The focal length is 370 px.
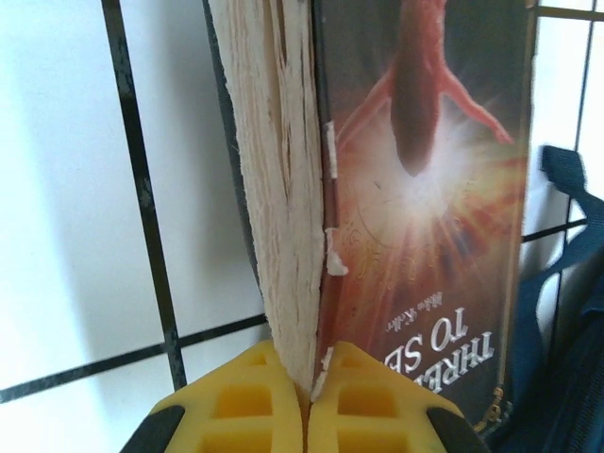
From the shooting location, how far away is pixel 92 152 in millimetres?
89

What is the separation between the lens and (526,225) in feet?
0.563

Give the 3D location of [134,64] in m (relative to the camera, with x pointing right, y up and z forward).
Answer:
(-0.040, 0.040, 0.089)

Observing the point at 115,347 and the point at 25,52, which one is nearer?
the point at 25,52

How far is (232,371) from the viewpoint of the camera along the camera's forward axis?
7.6 cm

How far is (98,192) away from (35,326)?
0.037 m

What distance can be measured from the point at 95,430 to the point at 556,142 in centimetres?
20.9

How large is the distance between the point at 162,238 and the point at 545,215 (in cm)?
17.2

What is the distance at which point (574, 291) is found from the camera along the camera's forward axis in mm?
205

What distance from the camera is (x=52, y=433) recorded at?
0.098 meters

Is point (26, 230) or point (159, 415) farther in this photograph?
point (26, 230)

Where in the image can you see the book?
(425, 189)

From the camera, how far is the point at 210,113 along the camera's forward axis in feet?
0.327

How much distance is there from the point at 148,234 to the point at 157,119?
30mm

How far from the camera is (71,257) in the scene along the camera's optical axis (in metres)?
0.092

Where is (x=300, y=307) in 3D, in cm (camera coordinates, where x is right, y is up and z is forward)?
(0.0, -1.5, 7.1)

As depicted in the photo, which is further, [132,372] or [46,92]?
[132,372]

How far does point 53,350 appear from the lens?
0.310ft
